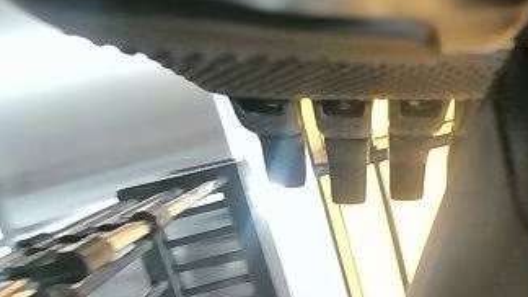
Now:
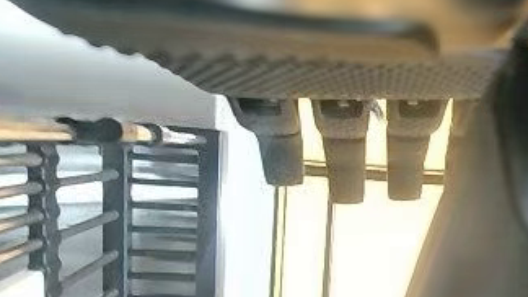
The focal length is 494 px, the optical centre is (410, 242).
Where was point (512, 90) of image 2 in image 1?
on the gripper
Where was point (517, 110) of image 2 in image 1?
on the gripper
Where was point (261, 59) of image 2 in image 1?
on the gripper
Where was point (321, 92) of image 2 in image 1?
on the gripper
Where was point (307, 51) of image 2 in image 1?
on the gripper
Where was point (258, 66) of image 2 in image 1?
on the gripper
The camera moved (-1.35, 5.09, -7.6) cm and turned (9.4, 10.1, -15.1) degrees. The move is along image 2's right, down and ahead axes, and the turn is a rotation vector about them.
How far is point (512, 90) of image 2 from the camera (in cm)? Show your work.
Same point in image 1: it moves with the camera, so can't triangulate
Depth ≈ 5.1 cm
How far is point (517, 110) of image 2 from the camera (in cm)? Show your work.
Same point in image 1: it moves with the camera, so can't triangulate
Depth ≈ 5.0 cm
